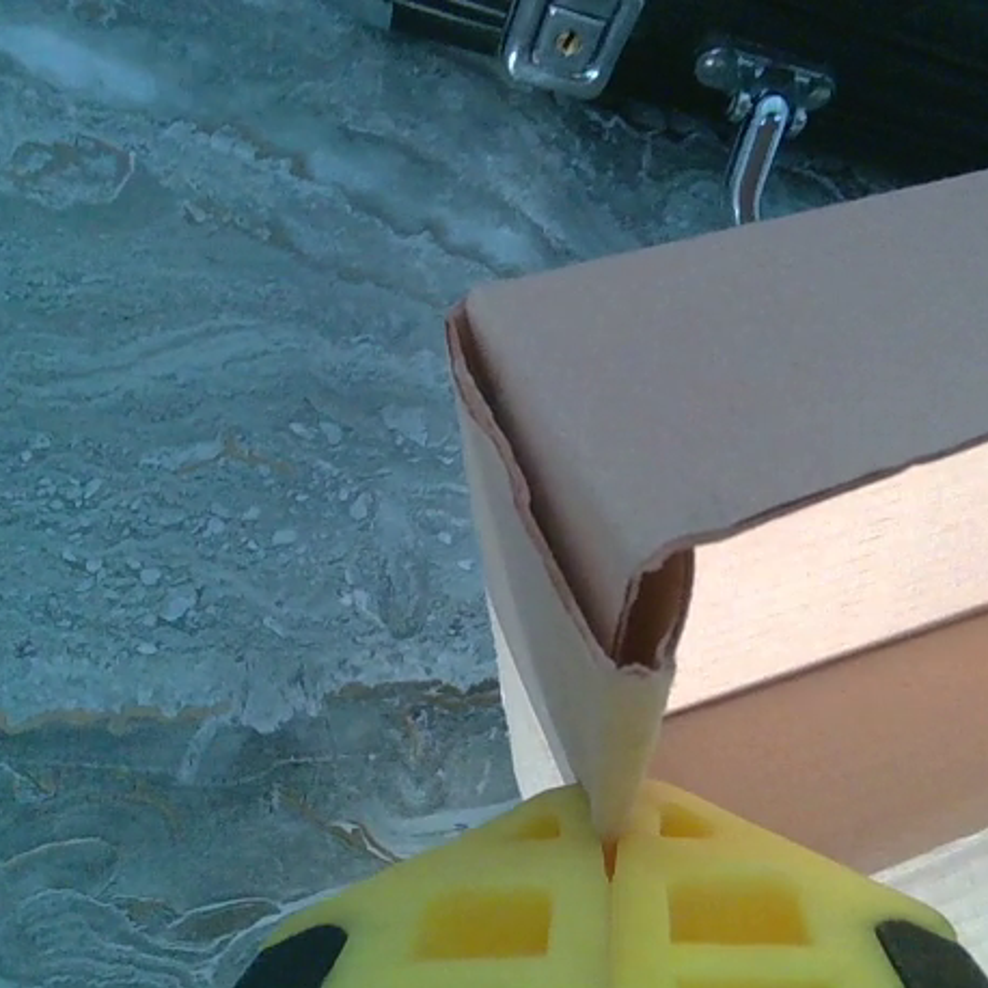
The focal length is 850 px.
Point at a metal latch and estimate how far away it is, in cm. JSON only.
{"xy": [566, 44], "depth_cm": 18.7}
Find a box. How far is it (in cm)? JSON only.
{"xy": [844, 408], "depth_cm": 7.3}
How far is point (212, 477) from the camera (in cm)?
16.4
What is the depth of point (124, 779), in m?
0.146
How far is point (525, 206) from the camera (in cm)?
20.5
